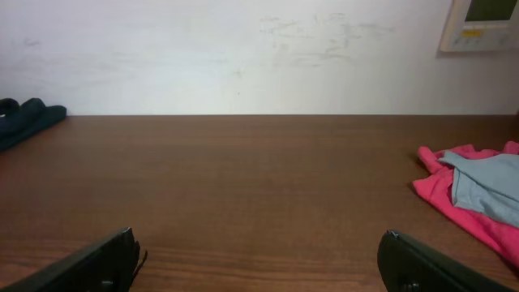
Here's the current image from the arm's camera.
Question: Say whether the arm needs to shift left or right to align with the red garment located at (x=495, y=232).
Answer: Right

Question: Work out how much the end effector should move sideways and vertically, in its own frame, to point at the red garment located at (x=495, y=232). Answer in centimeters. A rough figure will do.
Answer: Right 26 centimeters, down 14 centimeters

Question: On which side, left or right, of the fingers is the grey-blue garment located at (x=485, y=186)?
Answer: Right

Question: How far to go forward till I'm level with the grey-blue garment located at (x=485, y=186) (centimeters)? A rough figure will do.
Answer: 23 centimeters

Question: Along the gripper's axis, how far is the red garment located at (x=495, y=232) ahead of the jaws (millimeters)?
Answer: 154 millimeters

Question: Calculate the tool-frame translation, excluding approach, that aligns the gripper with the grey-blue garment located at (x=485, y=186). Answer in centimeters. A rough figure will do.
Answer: Right 31 centimeters, down 13 centimeters

